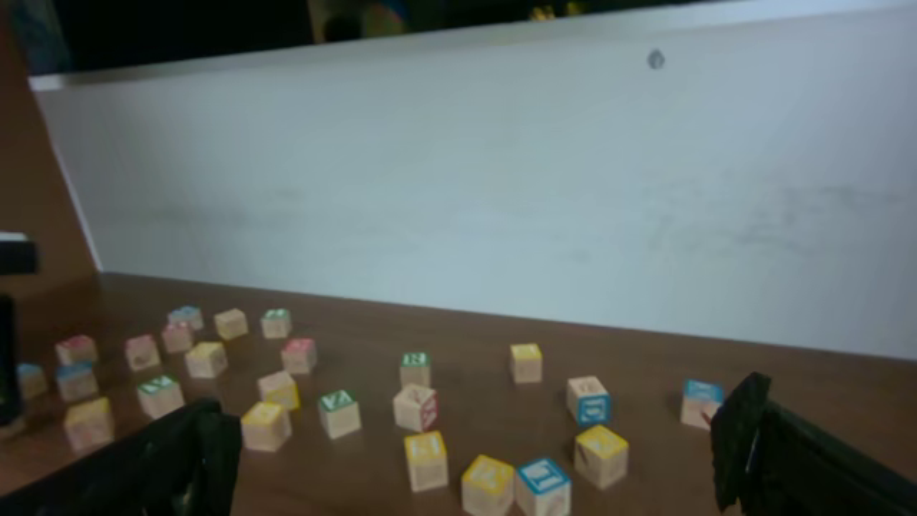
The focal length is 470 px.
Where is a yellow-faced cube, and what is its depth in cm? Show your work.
Location: (599, 450)
Edges: (578, 435), (624, 475)
Size in the image = sqrt((624 - 578)**2 + (475 - 435)**2) = 61 px
Actual size ~ 4.7 cm
Depth = focal length * actual size / size in the image = 470 * 4.7 / 61 = 36.2 cm
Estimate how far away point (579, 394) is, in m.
0.44
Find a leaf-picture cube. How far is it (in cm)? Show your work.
Location: (416, 400)
Edges: (394, 407), (437, 407)
Size in the image = 437 - 394 = 43 px
Actual size ~ 4.2 cm
Depth = focal length * actual size / size in the image = 470 * 4.2 / 43 = 45.9 cm
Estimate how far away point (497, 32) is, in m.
0.58
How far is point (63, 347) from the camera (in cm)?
58.7
